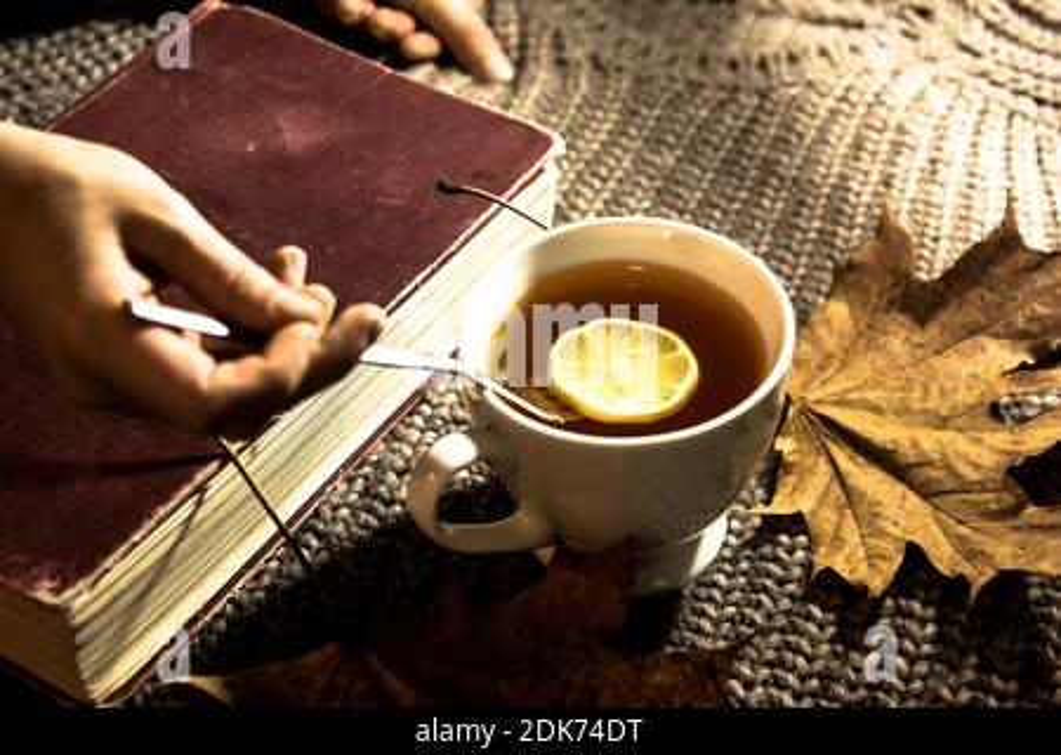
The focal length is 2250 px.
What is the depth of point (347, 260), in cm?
73.7
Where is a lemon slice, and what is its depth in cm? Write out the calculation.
Location: (623, 371)
Opposite edges: (550, 364), (699, 378)
Apparent size = √((699 − 550)² + (378 − 364)²) = 150 px
Physical size ≈ 4.5 cm
Depth = focal length × physical size ÷ apparent size = 2250 × 4.5 ÷ 150 = 67.5 cm
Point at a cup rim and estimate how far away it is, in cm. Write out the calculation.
Location: (673, 432)
Opposite edges: (460, 343), (795, 322)
Apparent size = √((795 − 460)² + (343 − 322)²) = 336 px
Physical size ≈ 9.8 cm
Depth = focal length × physical size ÷ apparent size = 2250 × 9.8 ÷ 336 = 65.6 cm
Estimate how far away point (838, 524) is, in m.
0.71
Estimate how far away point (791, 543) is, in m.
0.72
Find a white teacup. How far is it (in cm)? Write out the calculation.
Location: (611, 468)
Opposite edges: (522, 548), (734, 246)
Apparent size = √((734 − 522)² + (548 − 246)²) = 369 px
Physical size ≈ 10.9 cm
Depth = focal length × physical size ÷ apparent size = 2250 × 10.9 ÷ 369 = 66.5 cm
